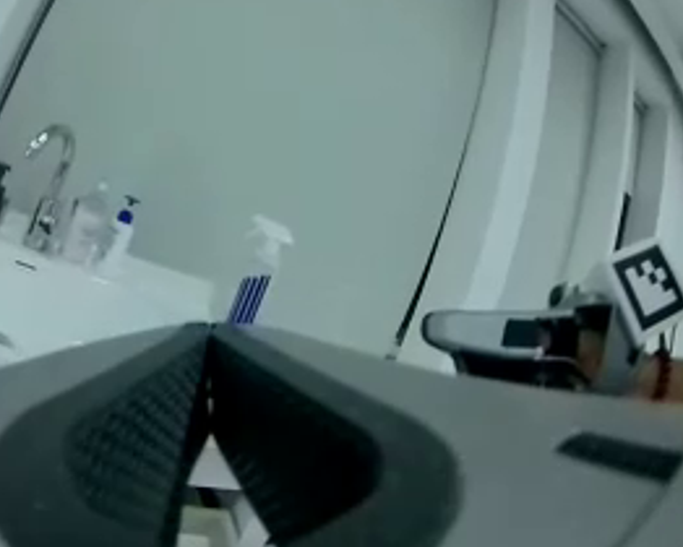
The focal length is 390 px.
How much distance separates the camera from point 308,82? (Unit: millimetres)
1115 millimetres
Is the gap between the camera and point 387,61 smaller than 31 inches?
No
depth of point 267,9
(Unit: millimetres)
969 millimetres
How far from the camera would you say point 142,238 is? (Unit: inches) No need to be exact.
39 inches
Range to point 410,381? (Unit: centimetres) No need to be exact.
9 centimetres
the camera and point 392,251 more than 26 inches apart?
Yes
